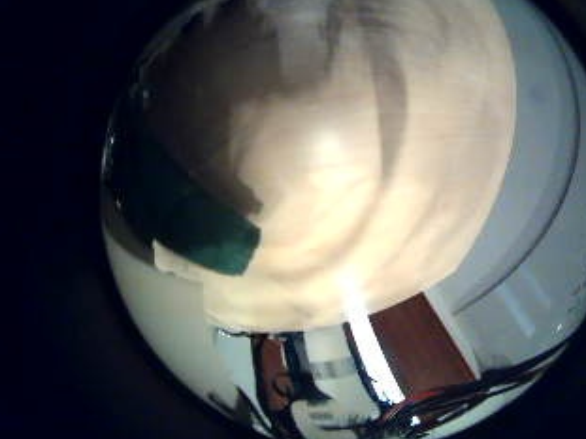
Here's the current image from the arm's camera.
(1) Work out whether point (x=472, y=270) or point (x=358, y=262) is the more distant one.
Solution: point (x=472, y=270)
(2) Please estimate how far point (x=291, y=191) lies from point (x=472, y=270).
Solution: around 1120 mm
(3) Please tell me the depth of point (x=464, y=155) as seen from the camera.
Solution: around 41 mm
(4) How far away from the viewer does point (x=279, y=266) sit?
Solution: around 114 mm
